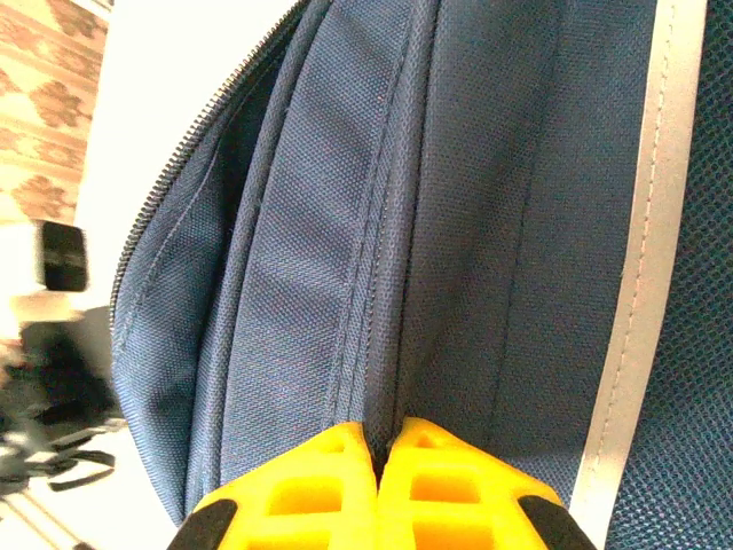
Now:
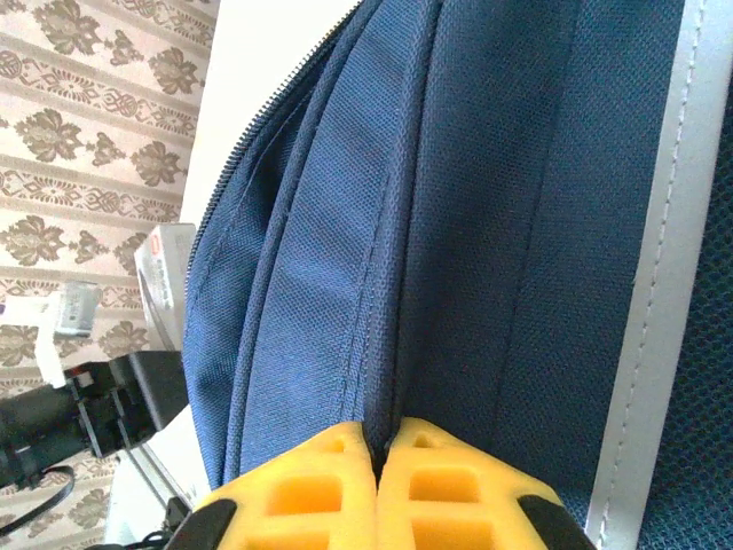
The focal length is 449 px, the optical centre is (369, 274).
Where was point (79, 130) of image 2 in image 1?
out of view
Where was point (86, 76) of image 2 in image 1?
out of view
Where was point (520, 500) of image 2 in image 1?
on the gripper
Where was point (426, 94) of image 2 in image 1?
moved
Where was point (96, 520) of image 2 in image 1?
out of view
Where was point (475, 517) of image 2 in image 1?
on the gripper
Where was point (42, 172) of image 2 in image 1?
out of view
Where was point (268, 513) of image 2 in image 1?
on the gripper
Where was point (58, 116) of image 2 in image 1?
out of view
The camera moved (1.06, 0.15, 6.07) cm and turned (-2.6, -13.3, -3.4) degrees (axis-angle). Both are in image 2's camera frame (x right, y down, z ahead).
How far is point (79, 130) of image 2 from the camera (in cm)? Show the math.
Same point in image 1: out of view, so can't triangulate
Estimated depth ~ 60.2 cm
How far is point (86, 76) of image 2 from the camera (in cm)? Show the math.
Same point in image 1: out of view, so can't triangulate
Estimated depth ~ 59.5 cm
